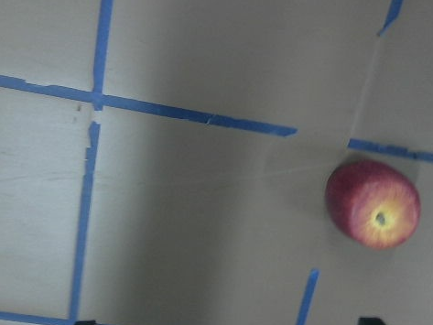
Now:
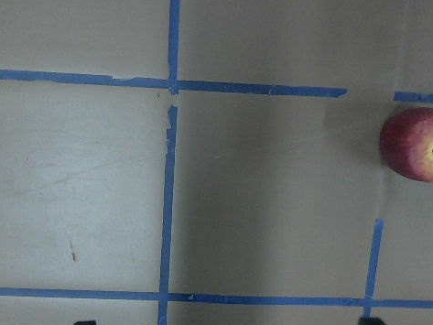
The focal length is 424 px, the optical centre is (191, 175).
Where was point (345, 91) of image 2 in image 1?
[295, 130]
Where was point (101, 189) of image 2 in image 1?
[6, 206]
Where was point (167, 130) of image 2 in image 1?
[87, 149]
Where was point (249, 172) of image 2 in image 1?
[177, 206]
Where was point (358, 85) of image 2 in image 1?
[310, 125]
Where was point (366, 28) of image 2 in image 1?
[328, 62]
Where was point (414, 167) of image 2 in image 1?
[354, 231]
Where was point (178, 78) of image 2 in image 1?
[103, 92]
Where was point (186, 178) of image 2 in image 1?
[105, 204]
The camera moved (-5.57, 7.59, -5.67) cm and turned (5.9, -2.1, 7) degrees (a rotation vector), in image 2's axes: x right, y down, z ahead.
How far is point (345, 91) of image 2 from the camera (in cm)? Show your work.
Same point in image 1: (295, 130)
Lens distortion: small
Without the rotation = (295, 130) rotated by (-5.9, 2.1, -7) degrees = (307, 160)
Disparity in y = 160 - 91 = 69 px
Pixels from centre = 160 - 175 = -15 px
Depth = (focal length * move down - pixels from centre * move ahead) / disparity = (424 * 7.59 - (-15) * (-5.67)) / 69 = (3218.16 - 85.05) / 69 = 3133.11 / 69 = 45.4 cm
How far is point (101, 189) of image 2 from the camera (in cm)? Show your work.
Same point in image 1: (6, 206)
Lens distortion: small
Without the rotation = (6, 206) rotated by (-5.9, 2.1, -7) degrees = (29, 271)
Disparity in y = 271 - 189 = 82 px
Pixels from centre = 271 - 175 = 96 px
Depth = (focal length * move down - pixels from centre * move ahead) / disparity = (424 * 7.59 - 96 * (-5.67)) / 82 = (3218.16 - (-544.32)) / 82 = 3762.48 / 82 = 45.9 cm
